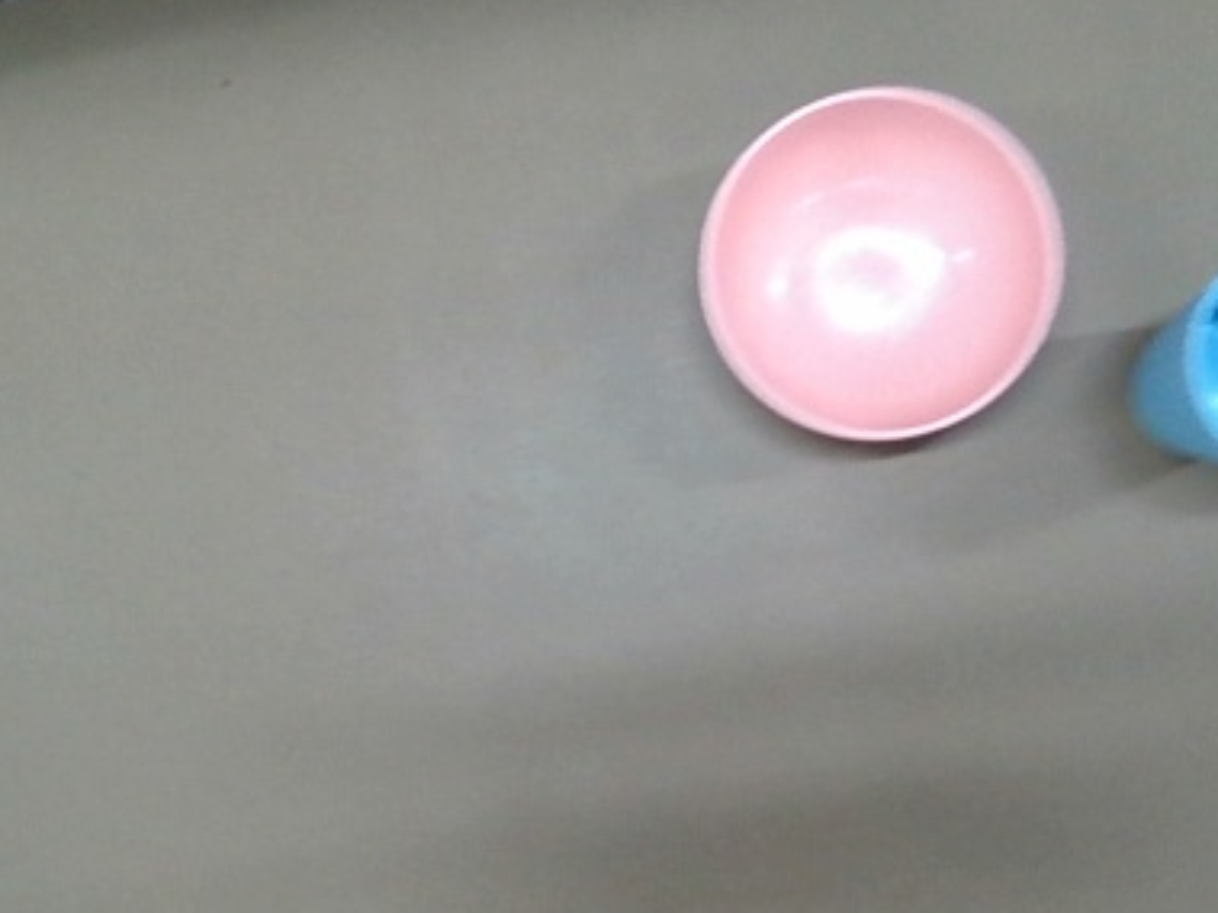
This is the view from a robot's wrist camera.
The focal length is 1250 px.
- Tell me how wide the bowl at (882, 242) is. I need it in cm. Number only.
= 13.7
